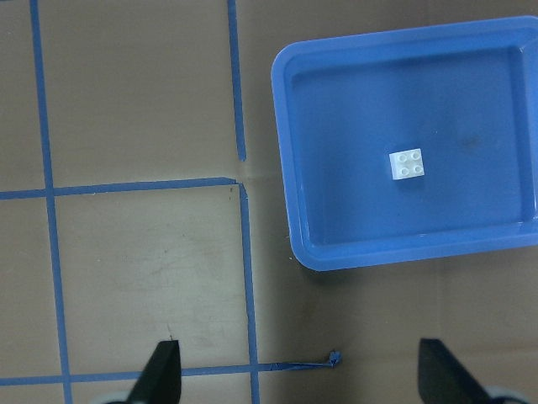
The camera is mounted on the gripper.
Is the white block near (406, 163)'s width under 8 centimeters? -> Yes.
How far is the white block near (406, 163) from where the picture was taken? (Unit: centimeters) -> Approx. 46.3 centimeters.
